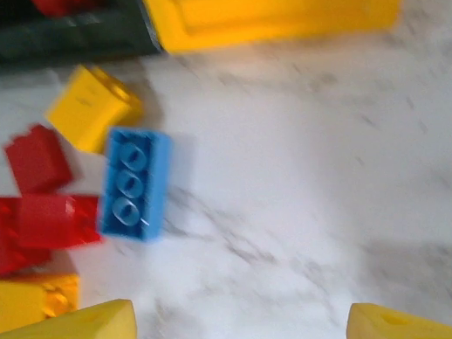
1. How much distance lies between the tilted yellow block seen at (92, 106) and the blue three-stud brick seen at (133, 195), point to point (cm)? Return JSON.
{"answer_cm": 5.6}
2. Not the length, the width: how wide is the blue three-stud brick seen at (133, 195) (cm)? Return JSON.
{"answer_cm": 3.6}
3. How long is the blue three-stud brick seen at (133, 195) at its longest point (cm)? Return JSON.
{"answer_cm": 6.3}
